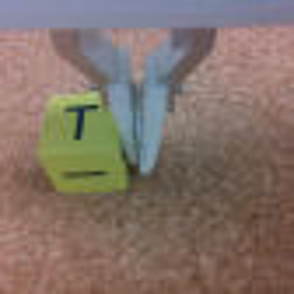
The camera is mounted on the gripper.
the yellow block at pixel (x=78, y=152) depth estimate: 6.2 in
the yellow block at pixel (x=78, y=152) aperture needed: 1.4 in
